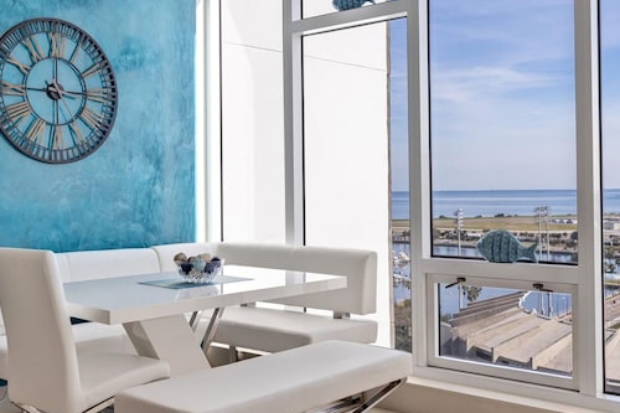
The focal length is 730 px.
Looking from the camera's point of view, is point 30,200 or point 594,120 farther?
point 30,200

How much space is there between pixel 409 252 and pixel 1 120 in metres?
2.41

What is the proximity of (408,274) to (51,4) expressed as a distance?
2.64 meters

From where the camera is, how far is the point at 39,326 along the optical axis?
280cm

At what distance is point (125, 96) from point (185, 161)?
2.08 ft

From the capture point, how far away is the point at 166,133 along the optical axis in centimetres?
494

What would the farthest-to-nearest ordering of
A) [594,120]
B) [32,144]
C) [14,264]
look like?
[32,144] > [594,120] > [14,264]

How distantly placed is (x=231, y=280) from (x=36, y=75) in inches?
70.2

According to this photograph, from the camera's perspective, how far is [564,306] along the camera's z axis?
3.64 meters

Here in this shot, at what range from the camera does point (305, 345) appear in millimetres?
3731

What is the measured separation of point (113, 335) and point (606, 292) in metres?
2.49

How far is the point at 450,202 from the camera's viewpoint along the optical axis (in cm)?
408

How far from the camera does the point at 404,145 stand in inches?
169

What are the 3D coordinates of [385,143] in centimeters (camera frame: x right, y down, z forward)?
(45, -38, 444)

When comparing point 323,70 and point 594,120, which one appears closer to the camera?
point 594,120

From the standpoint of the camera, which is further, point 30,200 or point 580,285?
point 30,200

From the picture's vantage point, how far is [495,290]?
12.7ft

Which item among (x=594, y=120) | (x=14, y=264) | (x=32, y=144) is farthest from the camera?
(x=32, y=144)

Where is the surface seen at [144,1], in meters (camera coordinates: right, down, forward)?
(-1.10, -1.36, 4.80)

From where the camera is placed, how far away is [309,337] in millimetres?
3766

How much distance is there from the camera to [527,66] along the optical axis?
378 cm

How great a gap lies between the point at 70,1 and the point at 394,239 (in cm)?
243

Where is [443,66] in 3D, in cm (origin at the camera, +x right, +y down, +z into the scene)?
(75, -79, 411)
